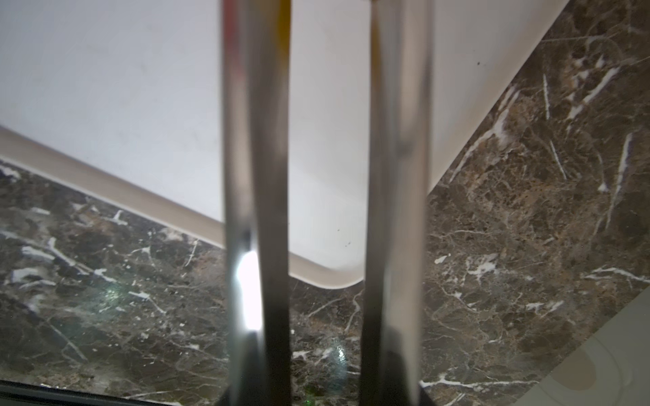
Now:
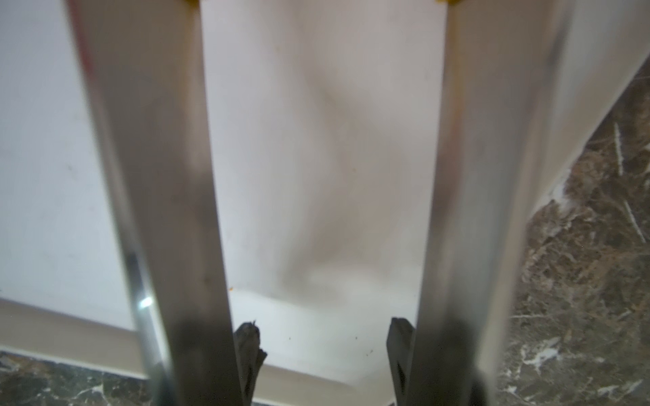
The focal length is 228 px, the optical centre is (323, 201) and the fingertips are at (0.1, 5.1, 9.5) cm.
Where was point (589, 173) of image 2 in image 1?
[523, 115]
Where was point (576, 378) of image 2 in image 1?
[509, 292]
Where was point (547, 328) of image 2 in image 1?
[487, 244]
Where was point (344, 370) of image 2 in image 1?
[328, 256]
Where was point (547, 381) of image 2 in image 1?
[486, 291]
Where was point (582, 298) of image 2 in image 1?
[515, 221]
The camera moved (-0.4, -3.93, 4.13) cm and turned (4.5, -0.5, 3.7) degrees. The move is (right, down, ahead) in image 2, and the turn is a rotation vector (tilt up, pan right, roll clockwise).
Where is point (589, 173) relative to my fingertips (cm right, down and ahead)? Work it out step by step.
Match in image 1: (523, 115)
Lens distortion: small
With the camera's turn undone = (523, 115) rotated by (-4.5, 0.5, -3.7) degrees = (516, 122)
Shift in x = 516 - 589 = -73 px
Pixels from centre = 516 - 323 = 193 px
Depth = (focal length × move right - pixels from centre × move ahead) / shift = (228 × (-0.4) - 193 × 4.13) / (-73) = (-91.2 - 797.09) / (-73) = -888.29 / (-73) = 12.2 cm
Right of the camera = (x - centre x) × depth / focal length = (589 - 323) × 12.2 / 228 = 14.2 cm
Down from the camera = (y - centre y) × depth / focal length = (173 - 201) × 12.2 / 228 = -1.5 cm
From the fingertips = (right, down, depth) - fingertips = (14.2, -1.5, 12.2) - (0.1, 5.1, 9.5) = (14.1, -6.6, 2.7) cm
Would closing now pinch that exact spot? no
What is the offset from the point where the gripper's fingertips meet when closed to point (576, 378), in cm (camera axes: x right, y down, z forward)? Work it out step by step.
Match in image 1: (509, 292)
Lens distortion: small
With the camera's turn undone = (509, 292) rotated by (-4.5, 0.5, -3.7) degrees = (525, 301)
Shift in y = 301 - 378 = -77 px
Pixels from centre = 301 - 201 = 100 px
Depth = (focal length × move down - pixels from centre × move ahead) / shift = (228 × (-3.93) - 100 × 4.13) / (-77) = (-896.04 - 413) / (-77) = -1309.04 / (-77) = 17.0 cm
Right of the camera ≈ 18.9 cm
Down from the camera ≈ 12.4 cm
From the fingertips = (right, down, depth) - fingertips = (18.9, 12.4, 17.0) - (0.1, 5.1, 9.5) = (18.8, 7.3, 7.5) cm
Would closing now pinch that exact spot? no
